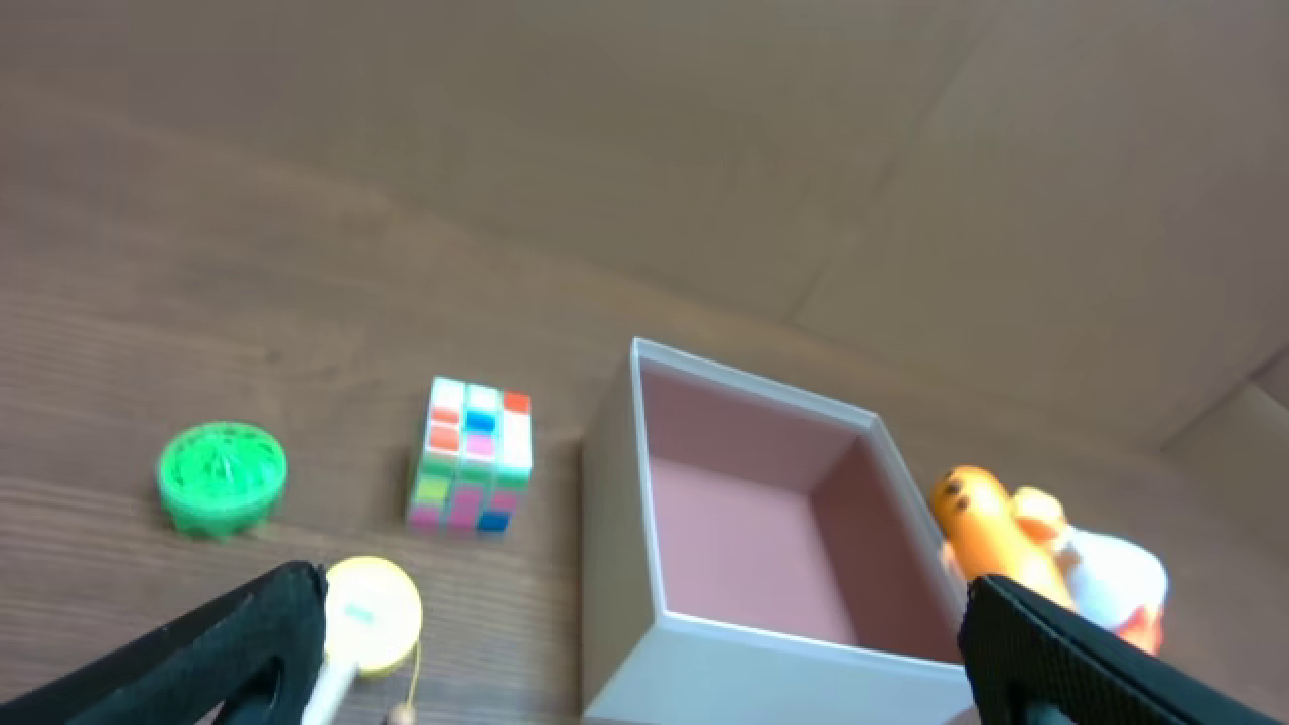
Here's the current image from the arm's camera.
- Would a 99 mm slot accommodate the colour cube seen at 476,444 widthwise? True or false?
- True
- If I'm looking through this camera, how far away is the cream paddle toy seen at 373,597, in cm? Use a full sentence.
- The camera sees the cream paddle toy seen at 373,597 at a depth of 29.3 cm.
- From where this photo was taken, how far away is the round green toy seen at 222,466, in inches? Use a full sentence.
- Relative to the camera, the round green toy seen at 222,466 sits at a depth of 12.0 in.
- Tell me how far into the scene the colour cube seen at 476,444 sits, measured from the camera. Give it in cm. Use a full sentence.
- The distance between the lens and the colour cube seen at 476,444 is 33.5 cm.
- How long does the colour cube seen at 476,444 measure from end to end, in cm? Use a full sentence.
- End to end, the colour cube seen at 476,444 spans about 7.8 cm.
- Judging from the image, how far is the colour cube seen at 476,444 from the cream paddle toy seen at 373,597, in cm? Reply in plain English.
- Straight-line distance, the colour cube seen at 476,444 to the cream paddle toy seen at 373,597: 8.4 cm.
